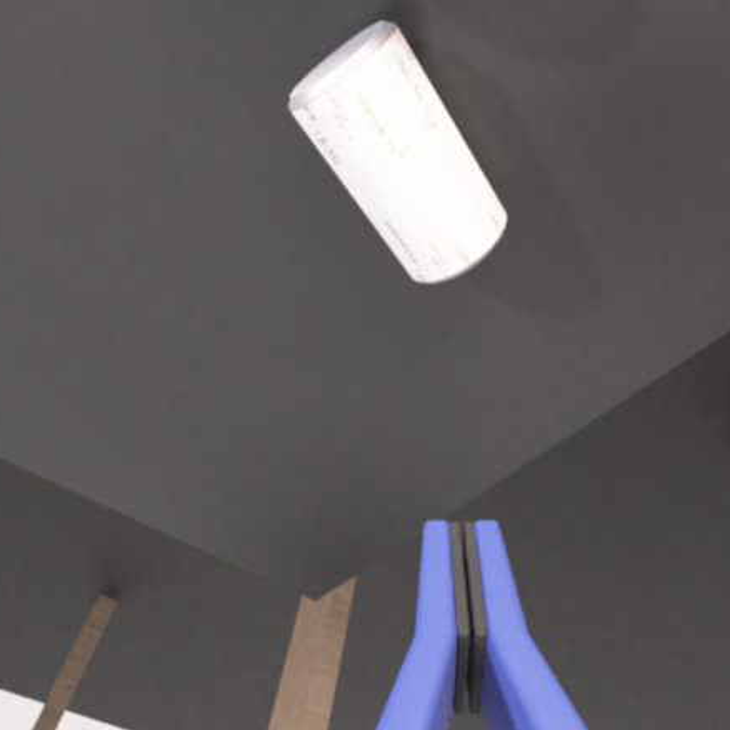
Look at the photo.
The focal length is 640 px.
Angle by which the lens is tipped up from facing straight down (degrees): 42
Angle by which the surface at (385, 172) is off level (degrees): 1
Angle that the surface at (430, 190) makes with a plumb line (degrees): 65
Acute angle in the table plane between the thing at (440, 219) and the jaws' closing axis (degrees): 57
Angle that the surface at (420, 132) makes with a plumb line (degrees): 44
